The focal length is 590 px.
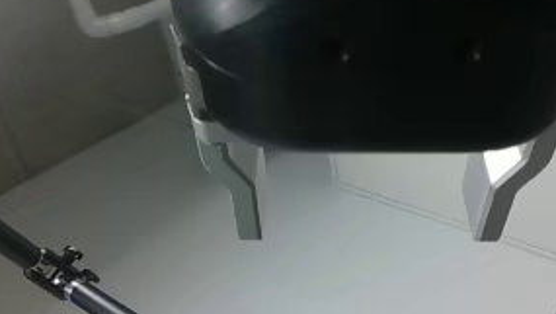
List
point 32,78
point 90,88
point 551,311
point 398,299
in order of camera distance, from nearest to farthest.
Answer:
point 551,311 → point 398,299 → point 32,78 → point 90,88

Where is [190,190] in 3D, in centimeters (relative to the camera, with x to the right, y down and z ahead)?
(-32.3, 12.3, 221.4)

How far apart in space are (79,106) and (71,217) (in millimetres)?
641

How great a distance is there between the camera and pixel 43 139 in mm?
2567

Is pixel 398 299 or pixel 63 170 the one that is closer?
pixel 398 299

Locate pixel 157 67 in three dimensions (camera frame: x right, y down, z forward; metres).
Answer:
(-0.570, -0.423, 2.891)

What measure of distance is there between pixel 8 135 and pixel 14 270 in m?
0.698

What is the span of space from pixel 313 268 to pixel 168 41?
1553 mm

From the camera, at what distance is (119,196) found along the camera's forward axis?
2263 millimetres

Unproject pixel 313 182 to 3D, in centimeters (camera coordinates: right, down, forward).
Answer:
(12.6, 9.1, 212.2)

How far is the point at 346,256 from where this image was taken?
5.751 feet

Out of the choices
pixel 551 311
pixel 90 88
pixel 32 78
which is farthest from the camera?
pixel 90 88

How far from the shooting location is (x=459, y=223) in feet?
5.753

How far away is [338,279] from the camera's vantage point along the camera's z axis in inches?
65.86

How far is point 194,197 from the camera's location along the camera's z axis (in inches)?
85.20

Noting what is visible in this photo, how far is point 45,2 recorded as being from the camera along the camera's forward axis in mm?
2445

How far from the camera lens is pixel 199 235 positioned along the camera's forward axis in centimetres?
196.2

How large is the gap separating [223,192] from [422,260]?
802 millimetres

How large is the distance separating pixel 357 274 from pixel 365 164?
0.391 metres

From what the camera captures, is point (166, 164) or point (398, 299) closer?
point (398, 299)

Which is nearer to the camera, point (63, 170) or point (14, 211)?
point (14, 211)

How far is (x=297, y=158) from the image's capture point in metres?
2.281

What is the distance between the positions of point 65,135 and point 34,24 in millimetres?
470
